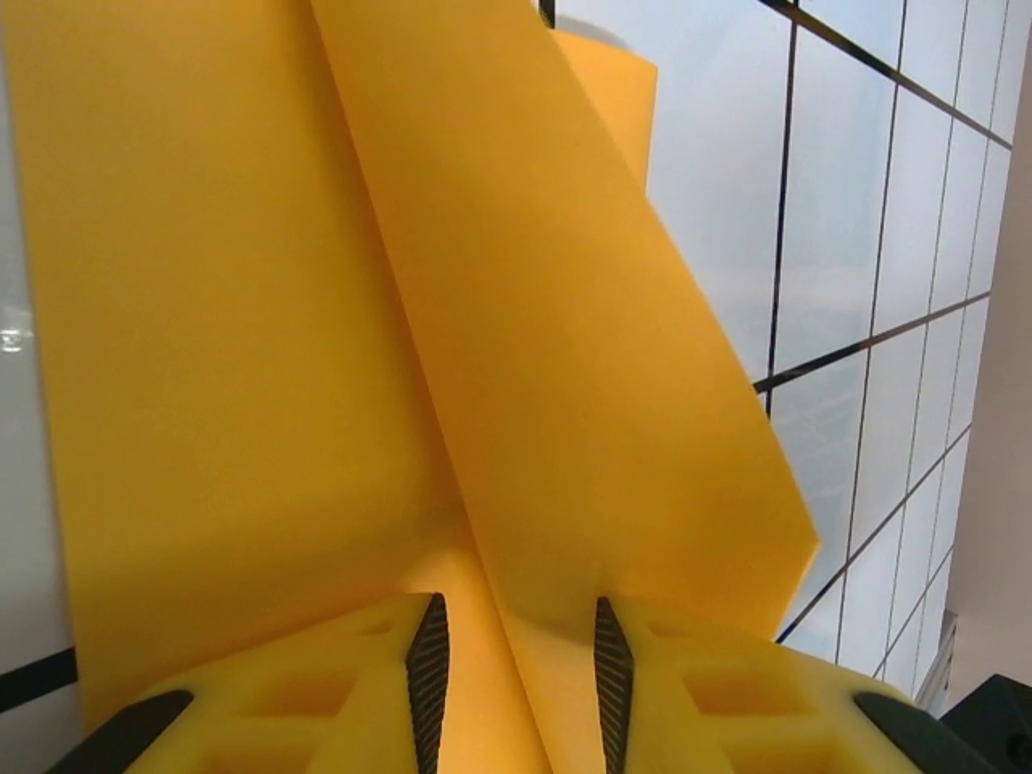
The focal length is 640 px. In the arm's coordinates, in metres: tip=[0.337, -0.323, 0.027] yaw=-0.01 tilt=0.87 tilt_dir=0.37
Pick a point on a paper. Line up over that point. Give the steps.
Paper: pixel (324, 323)
Going straight down, the gripper lands at: (493, 609)
Error right in the picture ≈ -0.020 m
Error up in the picture ≈ 0.044 m
Picture right, in the arm's axes = (cos(yaw), sin(yaw)) = (cos(-0.01), sin(-0.01)) = (1.000, -0.010)
Picture up, in the arm's axes = (-sin(yaw), cos(yaw)) = (0.010, 1.000)
Move = error right * picture right + error up * picture up = -0.020 * (1.000, -0.010) + 0.044 * (0.010, 1.000) = (-0.020, 0.044) m
New position = tip + move = (0.337, -0.323) + (-0.020, 0.044) = (0.317, -0.279) m
Length of the move = sqrt((-0.020)^2 + 0.044^2) = 0.048 m
Lined up before moving (within 0.02 m)? 0.048 >= 0.02, so no
